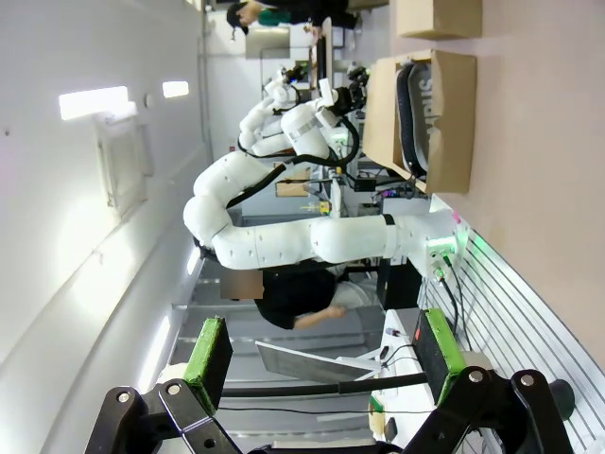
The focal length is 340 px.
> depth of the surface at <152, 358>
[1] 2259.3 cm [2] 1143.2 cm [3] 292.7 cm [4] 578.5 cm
3
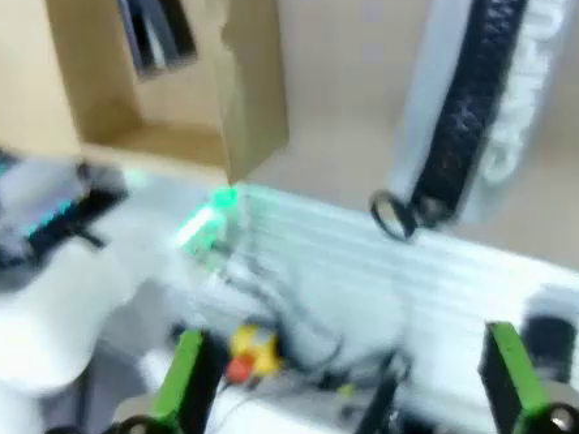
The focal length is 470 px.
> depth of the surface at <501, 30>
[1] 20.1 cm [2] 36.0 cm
1
